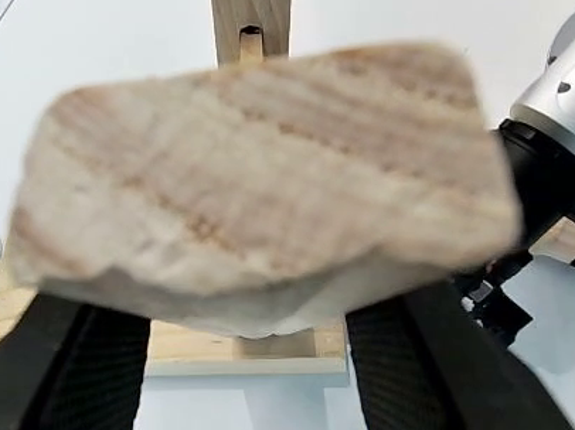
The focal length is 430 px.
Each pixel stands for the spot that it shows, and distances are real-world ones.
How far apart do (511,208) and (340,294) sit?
2.5 cm

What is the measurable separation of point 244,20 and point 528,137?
13.5 centimetres

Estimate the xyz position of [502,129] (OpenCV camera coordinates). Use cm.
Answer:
(9.7, -3.9, 21.0)

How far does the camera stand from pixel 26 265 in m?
0.054

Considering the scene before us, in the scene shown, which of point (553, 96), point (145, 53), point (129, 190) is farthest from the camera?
point (145, 53)

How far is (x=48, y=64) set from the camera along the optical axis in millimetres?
424

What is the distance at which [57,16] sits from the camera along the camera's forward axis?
463mm

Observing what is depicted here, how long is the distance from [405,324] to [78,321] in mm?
50

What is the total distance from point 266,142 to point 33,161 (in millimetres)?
33

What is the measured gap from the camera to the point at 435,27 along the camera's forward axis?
0.390m

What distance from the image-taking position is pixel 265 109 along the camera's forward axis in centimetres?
5.9

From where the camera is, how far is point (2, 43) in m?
0.451

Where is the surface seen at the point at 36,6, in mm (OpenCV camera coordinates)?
(-292, -243, 478)

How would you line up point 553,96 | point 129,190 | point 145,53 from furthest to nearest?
point 145,53
point 553,96
point 129,190

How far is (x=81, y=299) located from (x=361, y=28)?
39.5cm

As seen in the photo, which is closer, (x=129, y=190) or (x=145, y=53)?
(x=129, y=190)

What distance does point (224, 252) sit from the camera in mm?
54

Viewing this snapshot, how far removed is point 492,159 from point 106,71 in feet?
1.403

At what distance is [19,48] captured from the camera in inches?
17.43

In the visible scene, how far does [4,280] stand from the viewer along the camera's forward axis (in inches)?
11.04

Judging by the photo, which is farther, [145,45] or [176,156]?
[145,45]

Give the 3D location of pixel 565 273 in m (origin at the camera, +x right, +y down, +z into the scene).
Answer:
(0.164, 0.035, 0.273)

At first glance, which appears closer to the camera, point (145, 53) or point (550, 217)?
point (550, 217)
